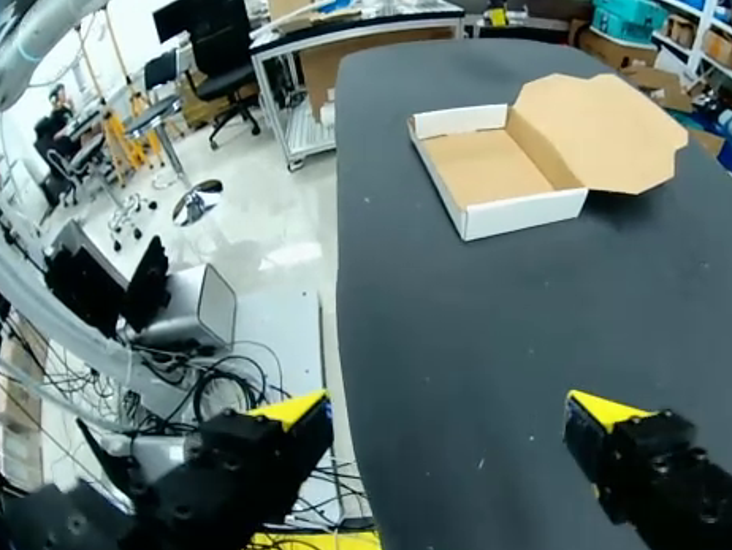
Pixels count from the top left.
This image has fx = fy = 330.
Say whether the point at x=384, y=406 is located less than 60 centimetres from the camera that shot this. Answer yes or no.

yes

